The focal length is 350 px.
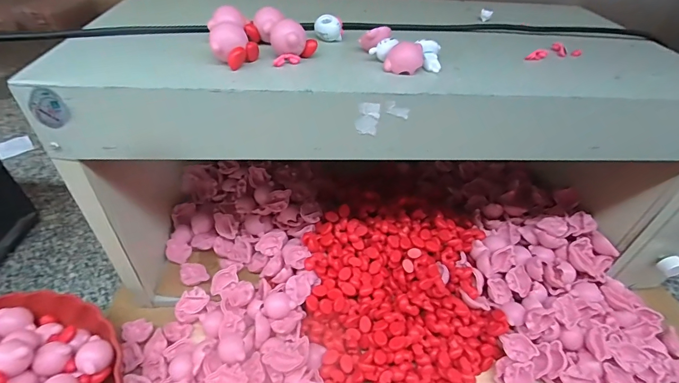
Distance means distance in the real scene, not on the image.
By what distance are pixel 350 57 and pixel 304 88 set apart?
7.8cm

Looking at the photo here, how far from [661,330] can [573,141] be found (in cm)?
29.3

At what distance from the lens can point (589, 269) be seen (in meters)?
0.407

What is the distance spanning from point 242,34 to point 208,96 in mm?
61

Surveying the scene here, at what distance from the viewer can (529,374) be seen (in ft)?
1.193

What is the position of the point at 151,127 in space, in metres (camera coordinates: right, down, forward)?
(-0.138, -0.047, 0.260)

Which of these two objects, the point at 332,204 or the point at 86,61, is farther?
the point at 332,204

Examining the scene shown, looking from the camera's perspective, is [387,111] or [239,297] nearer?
[387,111]

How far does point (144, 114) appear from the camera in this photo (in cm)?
25.4

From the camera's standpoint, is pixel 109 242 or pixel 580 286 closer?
pixel 109 242

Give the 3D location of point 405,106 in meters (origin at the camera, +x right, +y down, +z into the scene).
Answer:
(0.050, -0.064, 0.268)

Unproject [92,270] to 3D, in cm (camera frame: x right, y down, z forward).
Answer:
(-31.7, 10.1, 45.5)

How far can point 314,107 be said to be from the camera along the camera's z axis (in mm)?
261

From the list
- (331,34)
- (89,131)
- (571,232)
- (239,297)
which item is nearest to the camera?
(89,131)

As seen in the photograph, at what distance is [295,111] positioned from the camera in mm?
261

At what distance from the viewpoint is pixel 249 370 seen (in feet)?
1.144

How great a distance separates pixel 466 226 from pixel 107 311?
0.454m

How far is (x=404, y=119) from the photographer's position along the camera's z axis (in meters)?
0.274

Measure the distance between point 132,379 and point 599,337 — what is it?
0.479 metres

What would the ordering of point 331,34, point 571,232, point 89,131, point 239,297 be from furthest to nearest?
point 571,232 > point 239,297 > point 331,34 > point 89,131

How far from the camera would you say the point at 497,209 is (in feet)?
1.570

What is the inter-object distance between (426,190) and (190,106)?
0.390 m

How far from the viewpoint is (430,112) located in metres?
0.275
